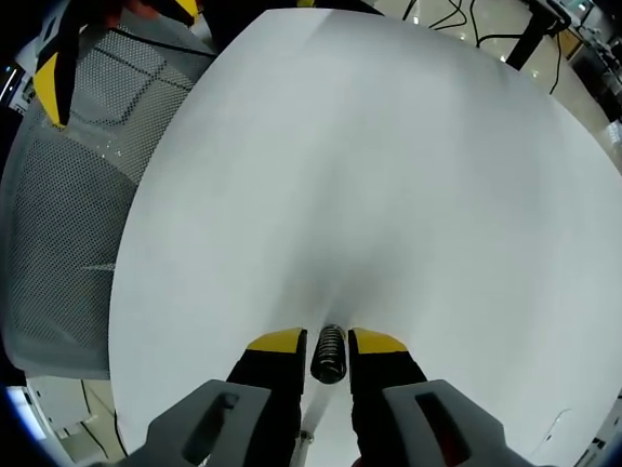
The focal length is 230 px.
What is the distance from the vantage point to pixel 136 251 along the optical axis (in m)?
0.17

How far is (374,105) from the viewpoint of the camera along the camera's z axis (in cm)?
16.3

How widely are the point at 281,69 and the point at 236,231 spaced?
0.16 m

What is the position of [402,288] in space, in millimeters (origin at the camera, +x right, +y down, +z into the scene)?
(59, 36, 138)

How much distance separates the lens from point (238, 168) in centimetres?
16.6

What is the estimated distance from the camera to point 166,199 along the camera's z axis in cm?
17.1

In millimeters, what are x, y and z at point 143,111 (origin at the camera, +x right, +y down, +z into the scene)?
(-211, -149, 198)

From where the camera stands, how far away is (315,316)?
142 millimetres

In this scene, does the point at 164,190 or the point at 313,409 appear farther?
the point at 164,190

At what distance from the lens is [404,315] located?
0.442 ft

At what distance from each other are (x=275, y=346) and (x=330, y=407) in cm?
9.1

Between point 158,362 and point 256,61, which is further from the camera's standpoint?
point 256,61

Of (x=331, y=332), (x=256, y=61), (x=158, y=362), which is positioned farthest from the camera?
(x=256, y=61)

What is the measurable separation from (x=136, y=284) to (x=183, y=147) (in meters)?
0.13

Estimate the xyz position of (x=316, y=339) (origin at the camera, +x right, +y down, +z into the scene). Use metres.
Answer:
(0.003, 0.070, 0.139)

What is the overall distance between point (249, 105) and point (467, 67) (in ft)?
0.81

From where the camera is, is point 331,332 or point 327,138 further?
point 327,138

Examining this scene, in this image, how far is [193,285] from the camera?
0.15 metres

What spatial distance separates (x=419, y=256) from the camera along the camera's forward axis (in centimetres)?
14.0

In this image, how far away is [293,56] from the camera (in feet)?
0.60

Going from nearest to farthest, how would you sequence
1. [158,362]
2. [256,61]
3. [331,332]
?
[331,332] → [158,362] → [256,61]

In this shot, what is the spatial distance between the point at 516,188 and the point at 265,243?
21.4 cm

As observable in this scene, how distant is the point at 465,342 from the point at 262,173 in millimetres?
196
